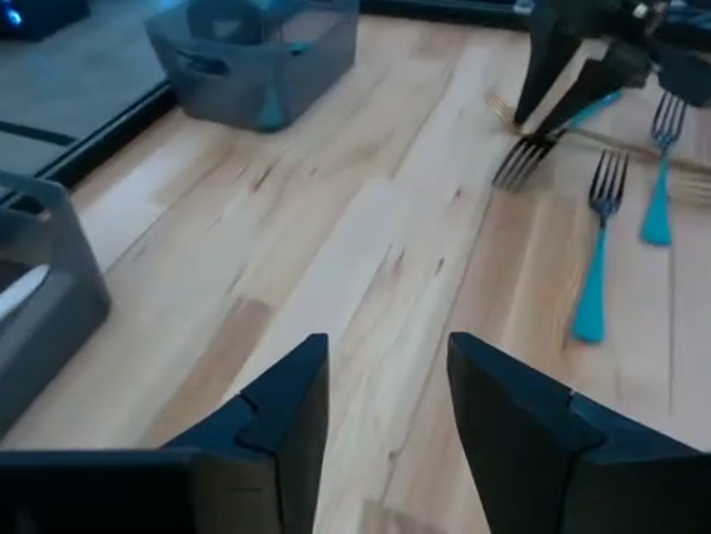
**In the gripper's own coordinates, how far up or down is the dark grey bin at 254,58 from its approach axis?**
up 8.5 cm

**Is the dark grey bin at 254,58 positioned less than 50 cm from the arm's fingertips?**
yes

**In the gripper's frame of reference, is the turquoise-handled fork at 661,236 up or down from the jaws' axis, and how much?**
down 3.3 cm

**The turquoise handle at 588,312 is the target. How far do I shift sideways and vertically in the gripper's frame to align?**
right 13.4 cm, down 6.4 cm

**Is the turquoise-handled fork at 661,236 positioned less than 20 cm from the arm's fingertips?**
no

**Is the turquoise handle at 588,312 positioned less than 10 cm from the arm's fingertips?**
no

